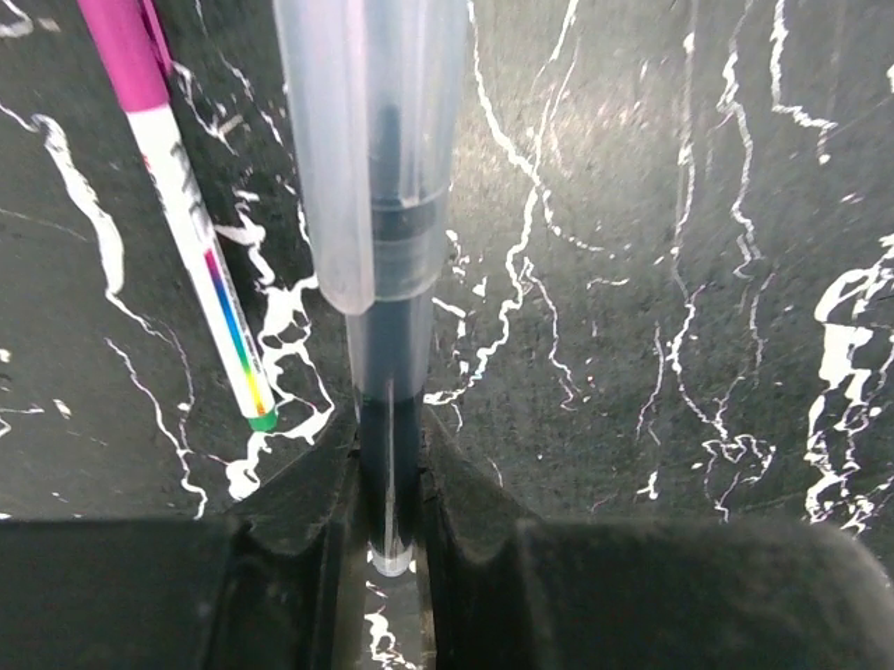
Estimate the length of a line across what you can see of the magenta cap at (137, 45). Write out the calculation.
Physical span ≈ 1.4 cm
Edge pixels: (102, 61), (161, 36)
Span in the image = √((161 - 102)² + (61 - 36)²) = 64 px
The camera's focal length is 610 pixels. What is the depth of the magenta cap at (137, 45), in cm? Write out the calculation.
Distance = focal length · physical span / span in the image = 610 · 1.4 / 64 = 13.3 cm
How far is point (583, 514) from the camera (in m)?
0.248
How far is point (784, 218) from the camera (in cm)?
18.3
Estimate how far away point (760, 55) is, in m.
0.156
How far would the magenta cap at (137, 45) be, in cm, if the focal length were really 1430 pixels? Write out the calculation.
Distance = focal length · physical span / span in the image = 1430 · 1.4 / 64 = 31.3 cm
